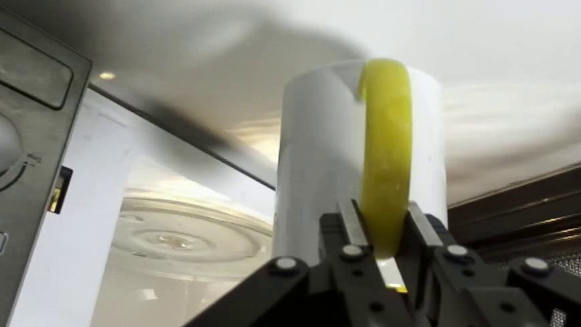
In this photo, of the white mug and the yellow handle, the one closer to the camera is the yellow handle.
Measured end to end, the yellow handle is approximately 7 centimetres.
